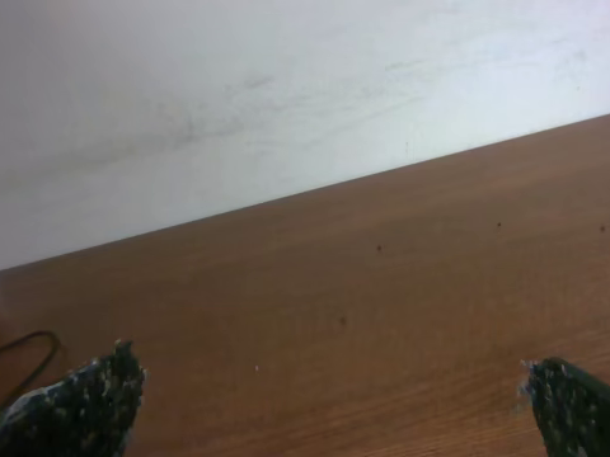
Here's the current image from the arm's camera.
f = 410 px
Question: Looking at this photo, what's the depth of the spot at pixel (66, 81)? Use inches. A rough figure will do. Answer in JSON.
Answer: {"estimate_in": 22}

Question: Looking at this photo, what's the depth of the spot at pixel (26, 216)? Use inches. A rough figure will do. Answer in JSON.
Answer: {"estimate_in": 26}

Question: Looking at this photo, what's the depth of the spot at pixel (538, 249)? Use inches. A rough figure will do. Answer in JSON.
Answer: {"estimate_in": 15}

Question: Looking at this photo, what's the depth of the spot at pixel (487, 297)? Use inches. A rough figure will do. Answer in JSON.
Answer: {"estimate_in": 13}

